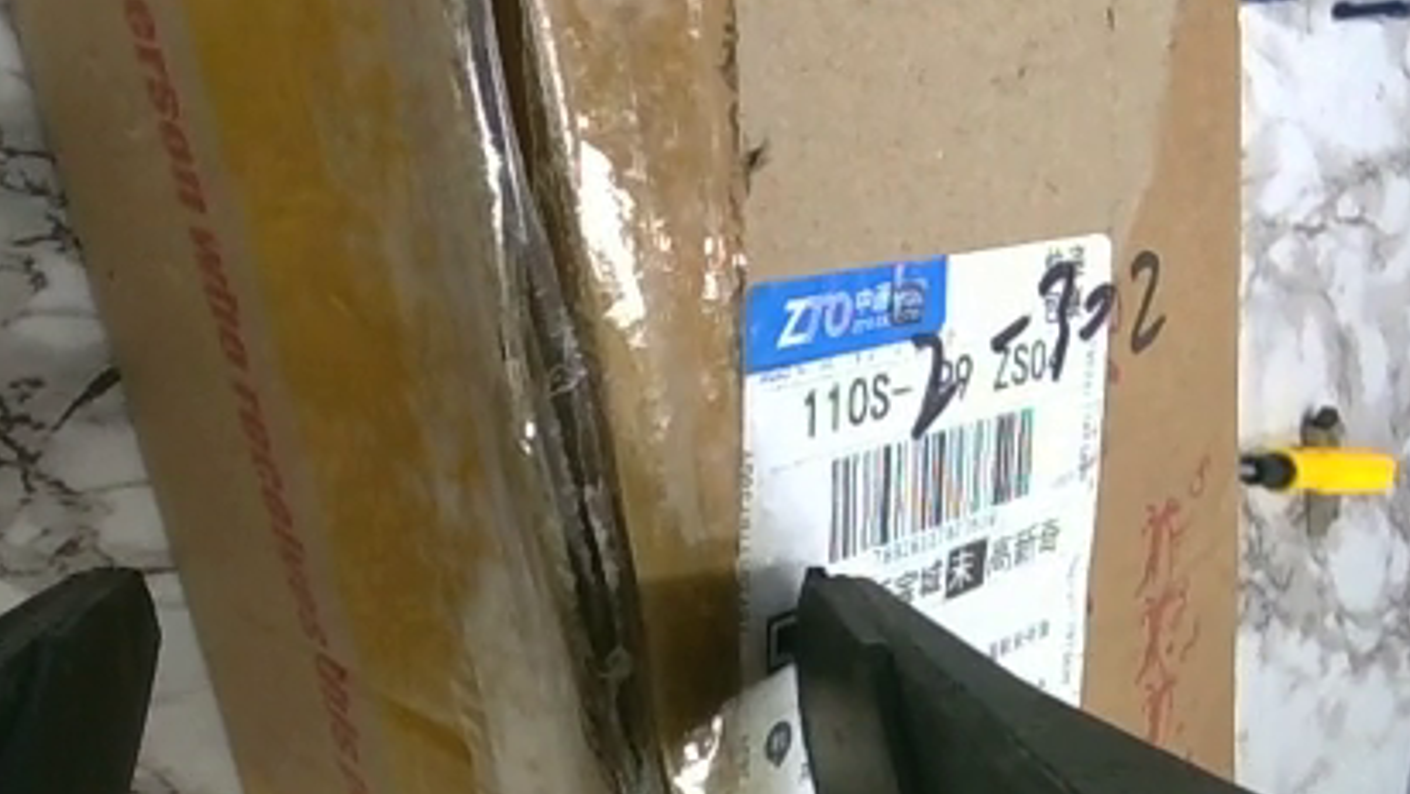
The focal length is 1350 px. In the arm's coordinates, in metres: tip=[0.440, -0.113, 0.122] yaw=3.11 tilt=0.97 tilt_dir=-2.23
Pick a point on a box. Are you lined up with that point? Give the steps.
Box: at (631, 49)
Spot straight below the gripper: (469, 606)
Error right in the picture: about -0.001 m
Error up in the picture: about 0.057 m
Picture right, in the arm's axes = (cos(yaw), sin(yaw)) = (cos(3.11), sin(3.11)) = (-1.000, 0.032)
Picture up, in the arm's axes = (-sin(yaw), cos(yaw)) = (-0.032, -1.000)
Move = error right * picture right + error up * picture up = -0.001 * (-1.000, 0.032) + 0.057 * (-0.032, -1.000) = (-0.001, -0.057) m
Target = tip + move = (0.440, -0.113) + (-0.001, -0.057) = (0.439, -0.170) m
Distance to move = sqrt((-0.001)^2 + (-0.057)^2) = 0.057 m
Lined up (within 0.02 m)? 0.057 >= 0.02, so no
